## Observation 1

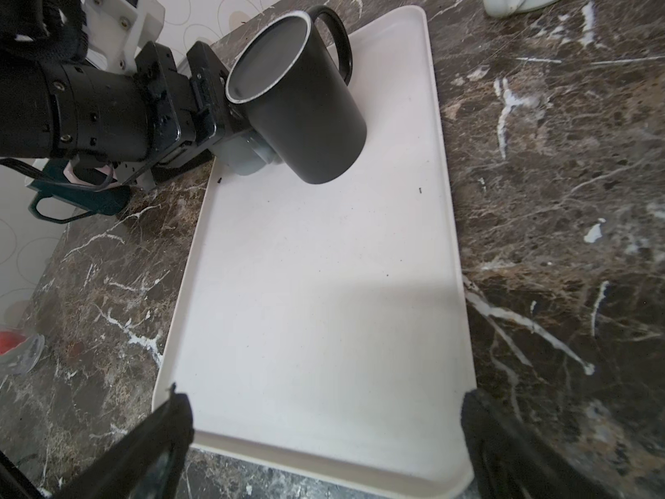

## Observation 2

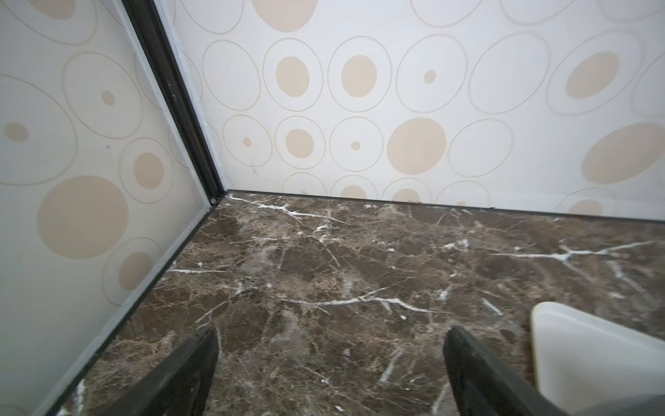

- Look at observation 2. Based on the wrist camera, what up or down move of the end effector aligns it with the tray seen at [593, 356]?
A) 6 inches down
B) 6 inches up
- A) 6 inches down
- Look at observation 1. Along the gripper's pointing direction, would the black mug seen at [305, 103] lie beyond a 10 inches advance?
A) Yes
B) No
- B) No
